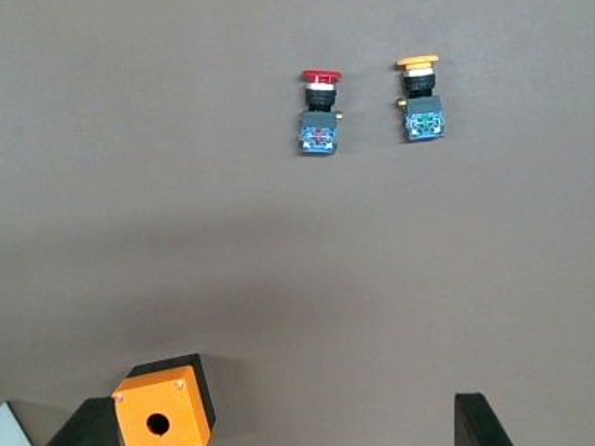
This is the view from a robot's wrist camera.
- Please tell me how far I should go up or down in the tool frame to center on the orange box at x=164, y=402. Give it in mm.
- Move the gripper 172 mm down.
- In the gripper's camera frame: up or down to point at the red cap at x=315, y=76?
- In the picture, up.
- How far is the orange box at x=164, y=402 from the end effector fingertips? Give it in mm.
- That's about 410 mm.
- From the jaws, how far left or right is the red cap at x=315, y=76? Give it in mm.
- From here, 6 mm to the right.
